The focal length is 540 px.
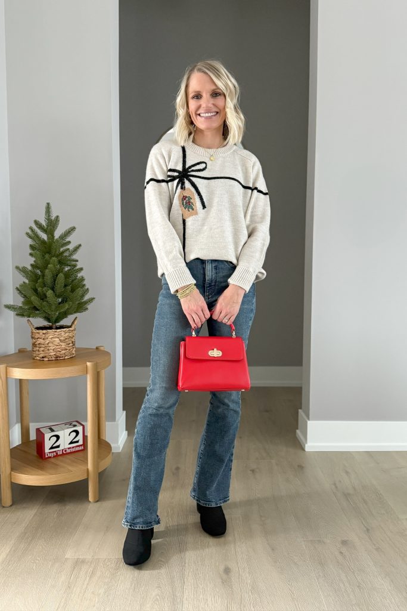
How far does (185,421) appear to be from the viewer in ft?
9.43

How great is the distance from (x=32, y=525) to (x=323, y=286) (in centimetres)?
154

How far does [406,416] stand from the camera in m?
2.49

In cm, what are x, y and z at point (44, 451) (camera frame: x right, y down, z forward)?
(-59, 54, 199)

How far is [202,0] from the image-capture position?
11.4ft

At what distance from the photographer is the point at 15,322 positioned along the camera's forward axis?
240 cm

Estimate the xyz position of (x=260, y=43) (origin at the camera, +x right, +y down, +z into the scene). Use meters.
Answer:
(0.38, -1.72, 3.54)

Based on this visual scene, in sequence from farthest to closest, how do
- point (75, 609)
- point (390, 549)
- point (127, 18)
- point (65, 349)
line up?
point (127, 18)
point (65, 349)
point (390, 549)
point (75, 609)

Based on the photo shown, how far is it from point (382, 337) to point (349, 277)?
12.6 inches

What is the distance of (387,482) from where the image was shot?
210 centimetres

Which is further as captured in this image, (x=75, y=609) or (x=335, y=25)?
(x=335, y=25)

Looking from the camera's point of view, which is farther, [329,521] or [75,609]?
[329,521]

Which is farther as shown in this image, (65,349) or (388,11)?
(388,11)

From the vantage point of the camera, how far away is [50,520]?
177 centimetres

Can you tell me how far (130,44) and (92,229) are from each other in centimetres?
176

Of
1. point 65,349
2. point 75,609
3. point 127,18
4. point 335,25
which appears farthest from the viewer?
point 127,18

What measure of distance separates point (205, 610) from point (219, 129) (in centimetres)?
130

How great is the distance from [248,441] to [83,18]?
203 cm

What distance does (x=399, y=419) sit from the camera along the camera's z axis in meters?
2.49

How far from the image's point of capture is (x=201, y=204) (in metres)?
1.54

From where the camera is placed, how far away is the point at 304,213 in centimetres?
364

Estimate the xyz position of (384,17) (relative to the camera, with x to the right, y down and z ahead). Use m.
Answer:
(0.79, -1.26, 2.37)

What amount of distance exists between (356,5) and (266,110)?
1242 millimetres
